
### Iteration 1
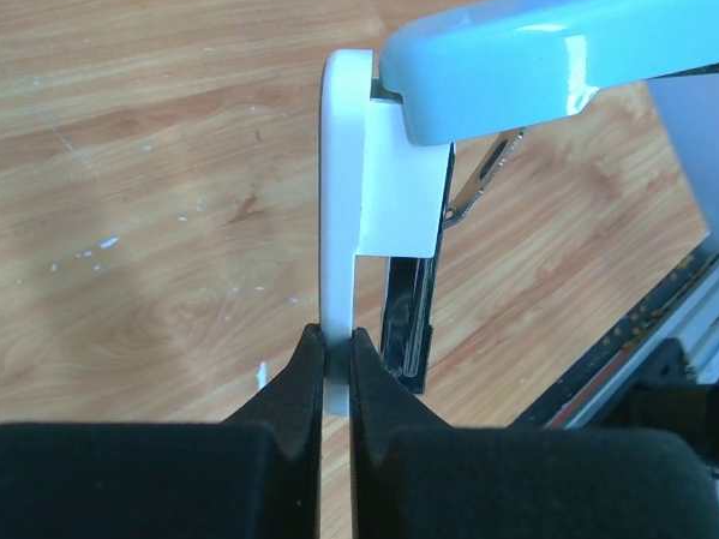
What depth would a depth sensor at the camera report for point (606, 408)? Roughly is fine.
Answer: 0.42 metres.

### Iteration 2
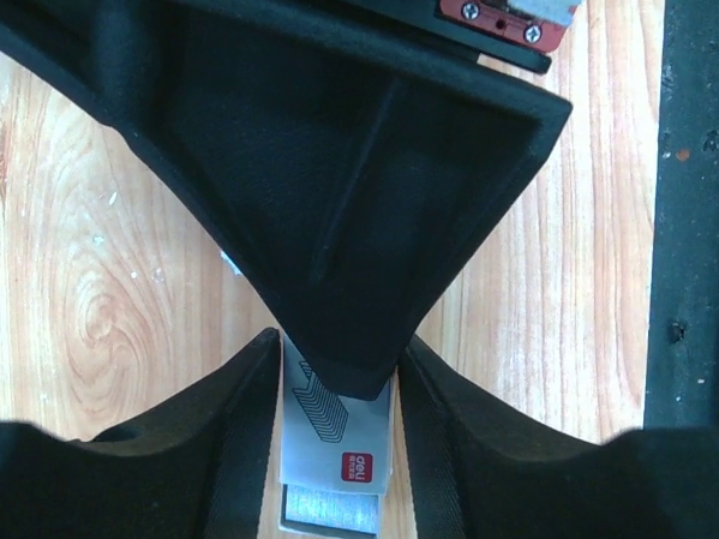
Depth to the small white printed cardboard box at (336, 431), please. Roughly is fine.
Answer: 0.14 metres.
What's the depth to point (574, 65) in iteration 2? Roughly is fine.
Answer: 0.14 metres.
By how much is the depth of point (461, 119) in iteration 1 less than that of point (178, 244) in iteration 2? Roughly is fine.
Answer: 0.06 metres.

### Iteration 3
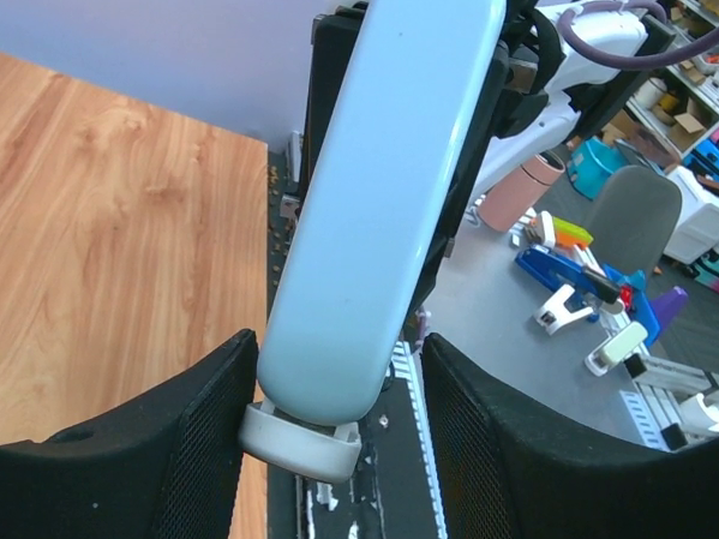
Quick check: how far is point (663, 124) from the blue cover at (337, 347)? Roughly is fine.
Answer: 4.83 metres.
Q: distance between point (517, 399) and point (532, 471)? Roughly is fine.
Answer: 0.03 metres.
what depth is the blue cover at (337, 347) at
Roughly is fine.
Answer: 0.11 metres.

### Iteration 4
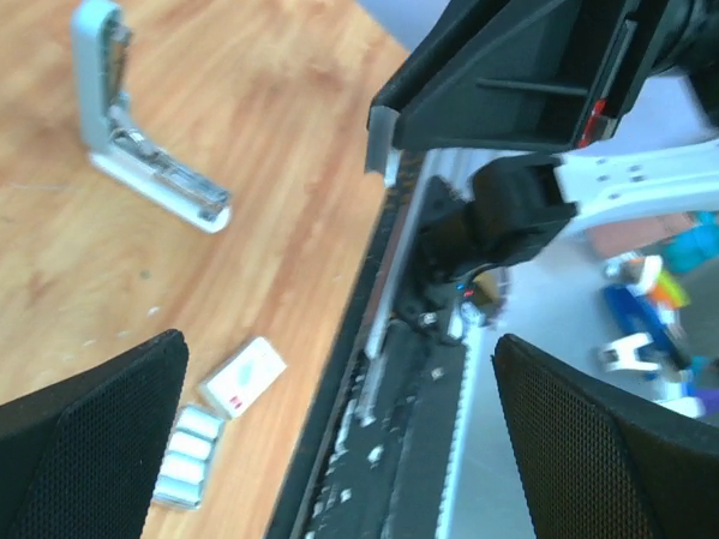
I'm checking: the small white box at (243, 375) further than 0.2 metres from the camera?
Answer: Yes.
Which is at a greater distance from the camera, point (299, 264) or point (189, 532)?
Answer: Point (299, 264).
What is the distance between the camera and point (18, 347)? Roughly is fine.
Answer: 0.29 metres.
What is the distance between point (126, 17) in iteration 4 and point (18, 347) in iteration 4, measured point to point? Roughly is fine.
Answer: 0.28 metres.
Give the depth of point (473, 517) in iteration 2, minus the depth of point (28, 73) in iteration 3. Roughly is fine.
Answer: -0.50 metres.
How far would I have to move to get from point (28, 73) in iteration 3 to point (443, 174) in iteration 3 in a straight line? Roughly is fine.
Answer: 0.63 metres.
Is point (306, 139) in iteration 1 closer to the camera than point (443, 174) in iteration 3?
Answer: No.
